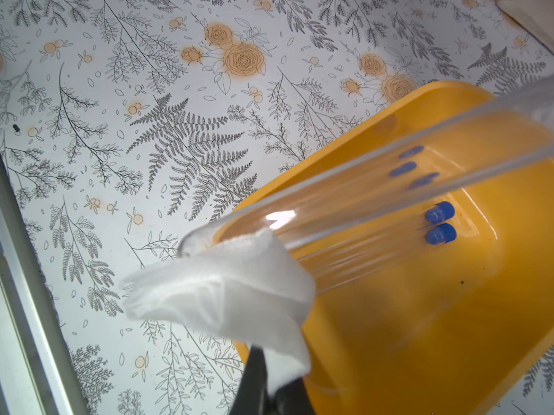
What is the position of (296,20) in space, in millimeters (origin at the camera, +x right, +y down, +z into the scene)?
(22, -201, 271)

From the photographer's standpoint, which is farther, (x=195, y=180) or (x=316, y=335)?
(x=195, y=180)

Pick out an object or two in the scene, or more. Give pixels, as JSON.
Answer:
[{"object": "white cloth", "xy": [231, 294]}]

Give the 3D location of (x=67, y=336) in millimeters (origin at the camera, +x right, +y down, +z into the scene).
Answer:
(-165, 95, 175)

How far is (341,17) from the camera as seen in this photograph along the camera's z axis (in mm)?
278

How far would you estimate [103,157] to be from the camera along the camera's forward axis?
0.213 metres

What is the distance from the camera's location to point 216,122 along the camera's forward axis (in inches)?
9.12

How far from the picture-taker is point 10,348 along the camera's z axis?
172 millimetres

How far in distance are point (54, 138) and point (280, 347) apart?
275 millimetres

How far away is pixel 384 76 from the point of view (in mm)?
261

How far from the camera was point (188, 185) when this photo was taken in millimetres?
213

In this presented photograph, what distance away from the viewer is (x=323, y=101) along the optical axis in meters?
0.247

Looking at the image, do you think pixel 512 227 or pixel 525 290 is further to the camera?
pixel 512 227

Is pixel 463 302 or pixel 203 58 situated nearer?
pixel 463 302

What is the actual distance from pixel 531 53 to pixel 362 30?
7.87 inches

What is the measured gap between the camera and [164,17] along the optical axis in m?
0.258

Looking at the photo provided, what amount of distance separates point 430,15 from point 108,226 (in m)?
0.414

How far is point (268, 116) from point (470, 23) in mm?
273
